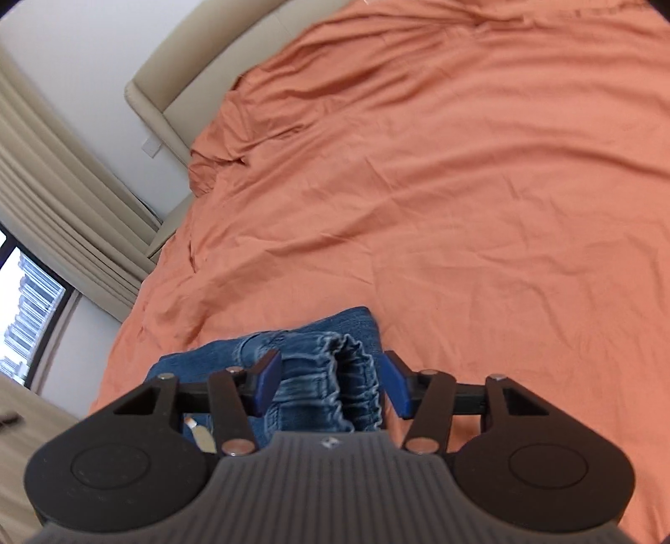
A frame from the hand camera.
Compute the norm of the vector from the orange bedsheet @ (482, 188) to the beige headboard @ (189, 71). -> Roughly 124.5 centimetres in a straight line.
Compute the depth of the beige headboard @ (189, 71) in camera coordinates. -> About 92.5 centimetres.
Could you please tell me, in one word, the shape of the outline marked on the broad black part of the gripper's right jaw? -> Oval
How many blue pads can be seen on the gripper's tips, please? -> Two blue pads
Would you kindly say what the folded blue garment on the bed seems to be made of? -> It seems to be made of denim.
